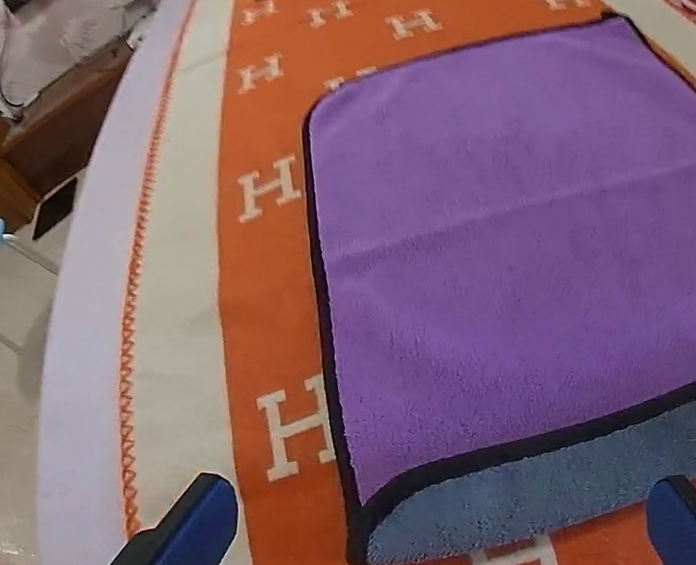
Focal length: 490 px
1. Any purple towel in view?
yes
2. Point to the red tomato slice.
not in view
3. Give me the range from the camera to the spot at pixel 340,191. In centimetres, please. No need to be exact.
31
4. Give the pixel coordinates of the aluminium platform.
can't see any aluminium platform
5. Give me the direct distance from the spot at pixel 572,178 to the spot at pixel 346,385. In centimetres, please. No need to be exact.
17
